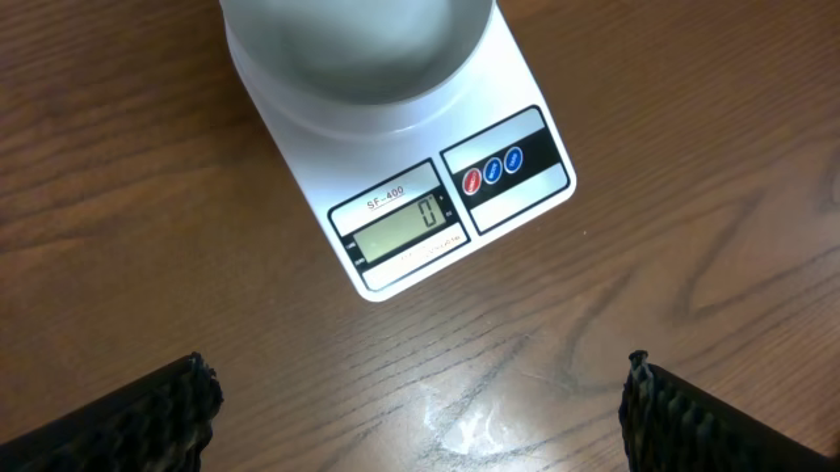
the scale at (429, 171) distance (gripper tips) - 6.6 in
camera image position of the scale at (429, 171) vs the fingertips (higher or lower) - higher
